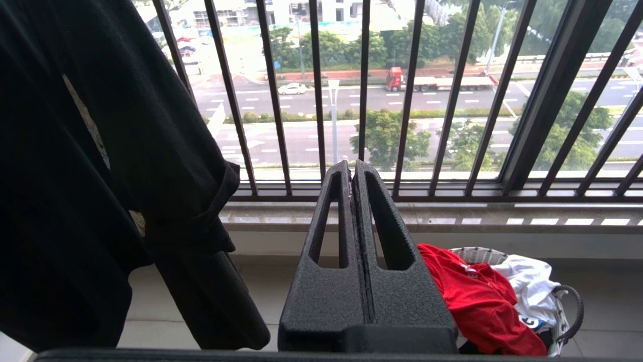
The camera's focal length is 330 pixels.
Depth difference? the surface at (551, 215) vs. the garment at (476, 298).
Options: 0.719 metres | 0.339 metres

0.339 metres

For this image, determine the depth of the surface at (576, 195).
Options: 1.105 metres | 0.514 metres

1.105 metres

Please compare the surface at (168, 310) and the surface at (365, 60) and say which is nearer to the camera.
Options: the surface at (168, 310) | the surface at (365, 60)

the surface at (365, 60)

